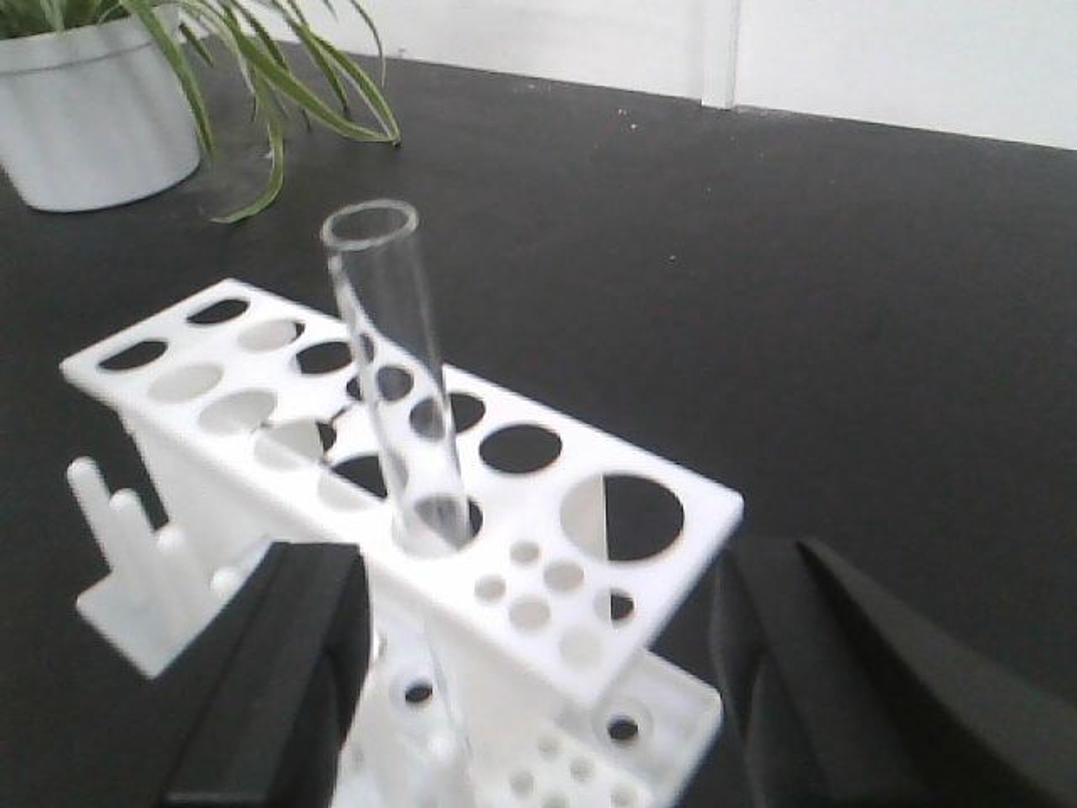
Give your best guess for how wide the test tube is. 17 millimetres.
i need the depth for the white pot 609 millimetres.
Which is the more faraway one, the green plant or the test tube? The green plant.
